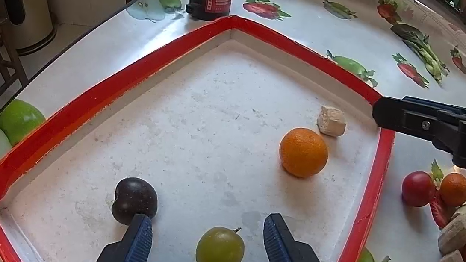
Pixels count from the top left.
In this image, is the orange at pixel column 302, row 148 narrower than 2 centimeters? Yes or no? No
